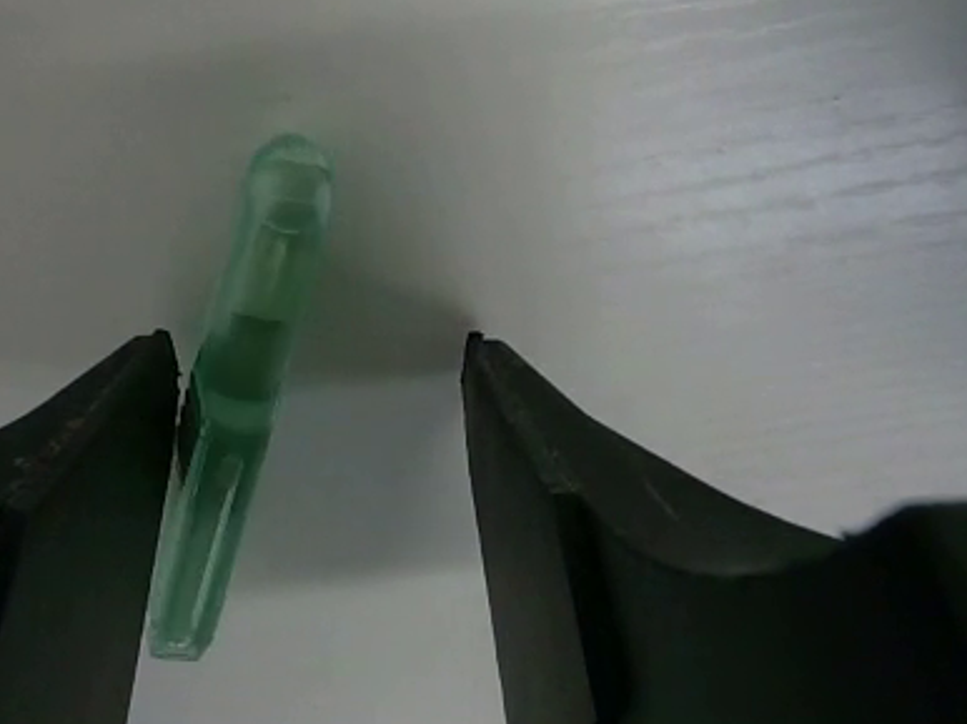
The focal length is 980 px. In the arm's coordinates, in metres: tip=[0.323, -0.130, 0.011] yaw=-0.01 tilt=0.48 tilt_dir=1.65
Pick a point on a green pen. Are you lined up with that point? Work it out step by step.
Green pen: pixel (236, 379)
Where the gripper would land: (318, 343)
Offset right in the image ≈ -0.011 m
Offset up in the image ≈ 0.000 m
Image right, in the arm's axes = (cos(yaw), sin(yaw)) = (cos(-0.01), sin(-0.01)) = (1.000, -0.010)
Image up, in the arm's axes = (-sin(yaw), cos(yaw)) = (0.010, 1.000)
Move = offset right * image right + offset up * image up = -0.011 * (1.000, -0.010) + 0.000 * (0.010, 1.000) = (-0.011, 0.000) m
Goal = tip + move = (0.323, -0.130) + (-0.011, 0.000) = (0.312, -0.130) m
Length of the move = sqrt((-0.011)^2 + 0.000^2) = 0.011 m
Lined up (within 0.02 m)? 0.011 < 0.02, so yes
